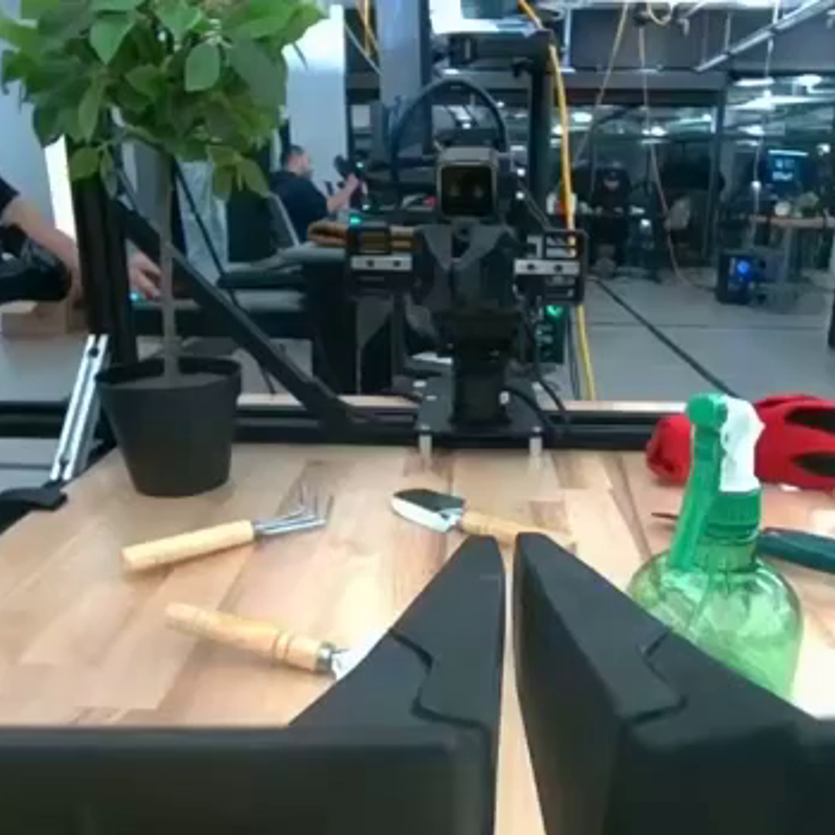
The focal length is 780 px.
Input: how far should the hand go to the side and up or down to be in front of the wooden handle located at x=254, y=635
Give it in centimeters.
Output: 10.8 centimetres left; 19.4 centimetres down
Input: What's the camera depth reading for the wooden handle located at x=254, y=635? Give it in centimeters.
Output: 41.9 centimetres
